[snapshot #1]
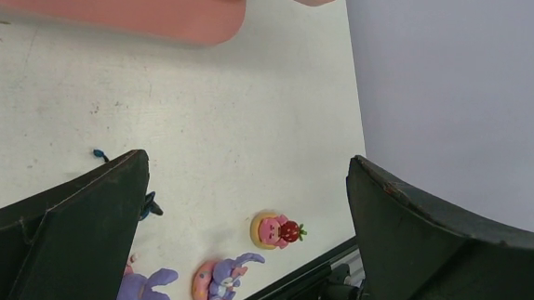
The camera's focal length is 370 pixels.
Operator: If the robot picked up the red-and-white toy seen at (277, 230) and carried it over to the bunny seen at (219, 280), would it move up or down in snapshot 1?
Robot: down
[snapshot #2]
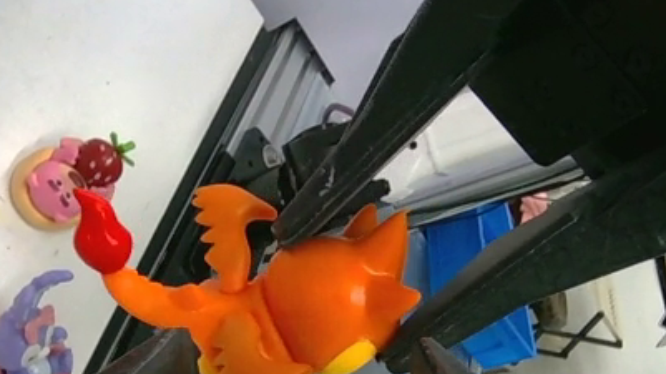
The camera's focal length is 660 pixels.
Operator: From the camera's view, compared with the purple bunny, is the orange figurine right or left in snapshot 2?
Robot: right
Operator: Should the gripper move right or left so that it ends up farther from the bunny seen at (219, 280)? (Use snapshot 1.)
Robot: right
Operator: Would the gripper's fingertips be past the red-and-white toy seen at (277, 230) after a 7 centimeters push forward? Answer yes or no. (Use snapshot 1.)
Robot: no
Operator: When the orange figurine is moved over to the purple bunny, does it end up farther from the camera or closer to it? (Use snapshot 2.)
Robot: farther
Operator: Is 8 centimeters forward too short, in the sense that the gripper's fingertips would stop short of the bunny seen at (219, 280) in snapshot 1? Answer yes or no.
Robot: no
